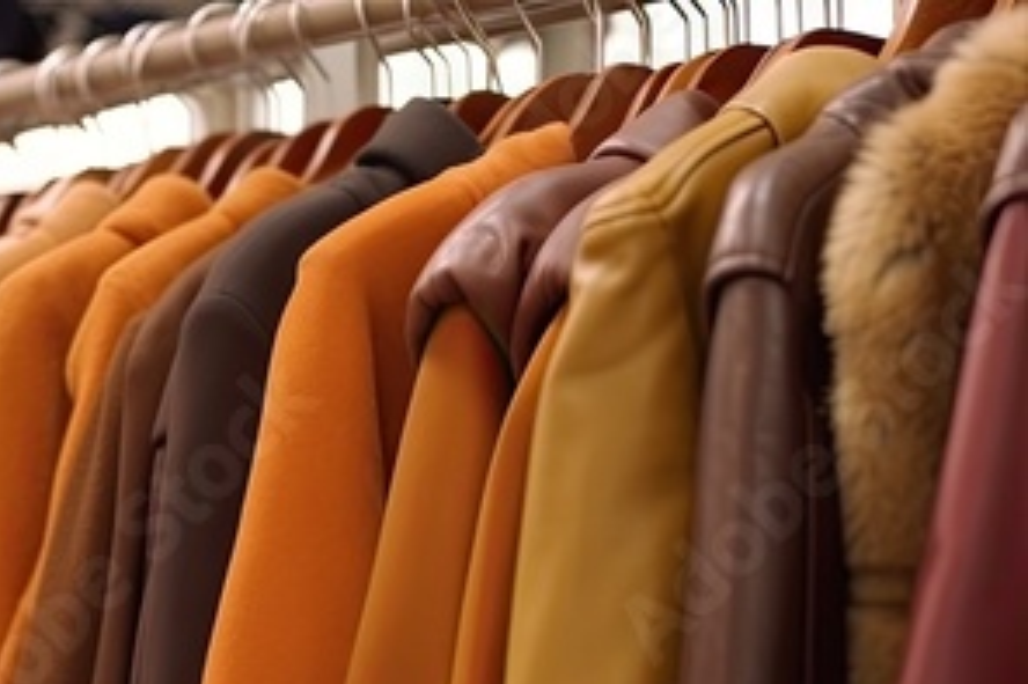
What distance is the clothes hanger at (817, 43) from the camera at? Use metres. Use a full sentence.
In camera coordinates, the clothes hanger at (817, 43) has a depth of 2.96 m.

